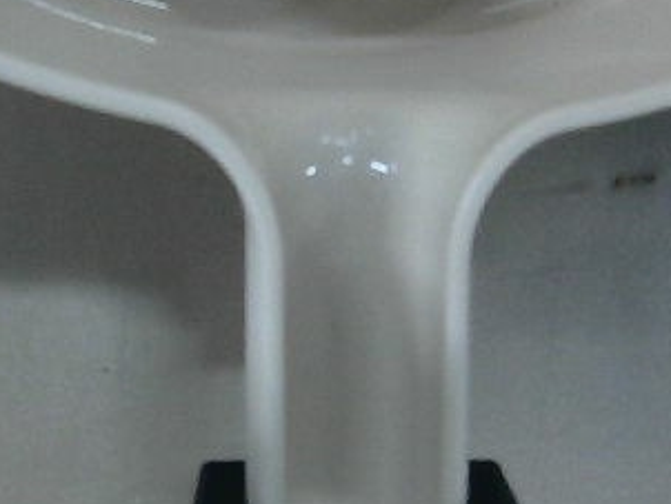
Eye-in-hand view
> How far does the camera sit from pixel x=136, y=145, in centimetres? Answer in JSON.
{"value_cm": 20.3}
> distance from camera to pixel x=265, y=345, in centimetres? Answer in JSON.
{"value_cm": 14.1}
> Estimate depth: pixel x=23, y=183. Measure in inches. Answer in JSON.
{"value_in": 7.9}
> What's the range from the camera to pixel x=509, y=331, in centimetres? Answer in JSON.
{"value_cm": 22.3}
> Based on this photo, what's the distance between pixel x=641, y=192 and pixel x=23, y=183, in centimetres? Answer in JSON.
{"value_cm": 12.8}
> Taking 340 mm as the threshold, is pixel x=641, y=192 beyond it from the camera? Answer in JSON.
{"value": false}
